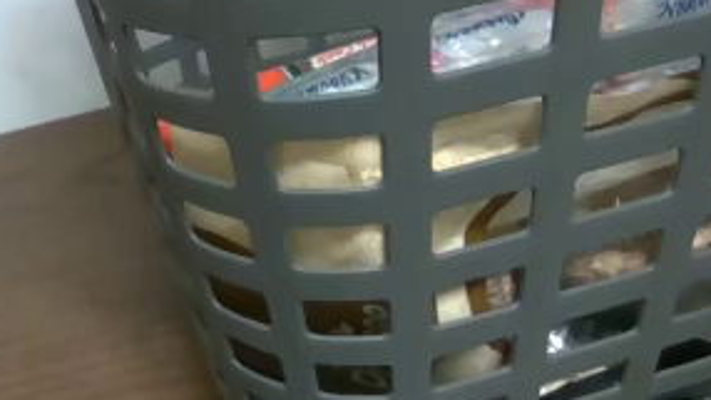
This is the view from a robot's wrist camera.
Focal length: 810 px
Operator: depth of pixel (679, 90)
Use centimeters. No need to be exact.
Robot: 19 cm
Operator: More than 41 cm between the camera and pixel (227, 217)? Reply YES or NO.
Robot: NO
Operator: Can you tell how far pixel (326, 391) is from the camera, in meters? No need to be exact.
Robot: 0.22 m
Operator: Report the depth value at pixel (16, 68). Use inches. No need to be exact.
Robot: 22 in
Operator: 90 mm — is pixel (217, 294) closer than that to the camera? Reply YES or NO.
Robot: NO
